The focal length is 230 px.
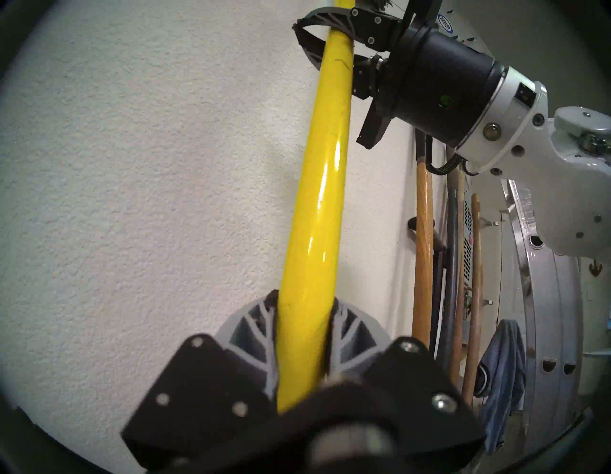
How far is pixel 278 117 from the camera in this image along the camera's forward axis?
0.263m

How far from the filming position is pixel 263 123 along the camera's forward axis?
9.77 inches

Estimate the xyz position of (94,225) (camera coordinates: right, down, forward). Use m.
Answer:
(-0.147, -0.007, 0.141)

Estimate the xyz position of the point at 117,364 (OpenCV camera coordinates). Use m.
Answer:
(-0.141, 0.097, 0.147)

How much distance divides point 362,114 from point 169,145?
0.341 meters

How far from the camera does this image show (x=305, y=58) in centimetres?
29.6

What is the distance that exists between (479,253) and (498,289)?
6.921ft

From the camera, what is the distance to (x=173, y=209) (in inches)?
7.21

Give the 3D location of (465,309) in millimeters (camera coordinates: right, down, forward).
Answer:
(487, 221, 642)

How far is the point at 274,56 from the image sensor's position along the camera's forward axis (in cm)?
25.7

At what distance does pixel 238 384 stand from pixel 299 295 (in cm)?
5.2

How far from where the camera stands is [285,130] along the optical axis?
0.270 metres

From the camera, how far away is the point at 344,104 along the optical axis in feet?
0.475

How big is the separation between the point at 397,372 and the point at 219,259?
0.597ft

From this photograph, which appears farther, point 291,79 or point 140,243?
point 291,79

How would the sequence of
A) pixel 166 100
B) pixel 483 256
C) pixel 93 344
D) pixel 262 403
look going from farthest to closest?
1. pixel 483 256
2. pixel 166 100
3. pixel 93 344
4. pixel 262 403

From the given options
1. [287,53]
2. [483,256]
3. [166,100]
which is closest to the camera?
[166,100]

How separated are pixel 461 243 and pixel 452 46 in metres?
0.677

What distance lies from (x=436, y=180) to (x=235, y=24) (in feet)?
2.262

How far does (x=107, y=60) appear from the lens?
0.136m

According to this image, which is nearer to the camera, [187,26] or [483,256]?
[187,26]

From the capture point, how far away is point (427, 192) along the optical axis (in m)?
0.497

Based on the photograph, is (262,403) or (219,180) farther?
(219,180)
